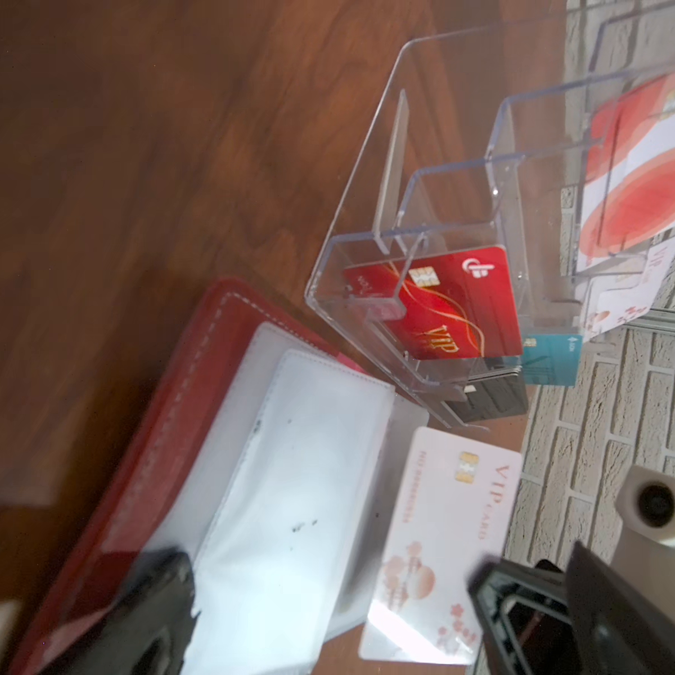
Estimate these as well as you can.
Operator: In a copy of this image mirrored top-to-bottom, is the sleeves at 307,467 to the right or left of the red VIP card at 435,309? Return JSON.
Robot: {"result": "left"}
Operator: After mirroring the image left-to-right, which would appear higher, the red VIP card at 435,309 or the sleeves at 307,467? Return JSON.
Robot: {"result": "the red VIP card"}
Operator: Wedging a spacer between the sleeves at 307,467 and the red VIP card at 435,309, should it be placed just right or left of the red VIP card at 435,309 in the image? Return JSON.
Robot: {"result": "left"}
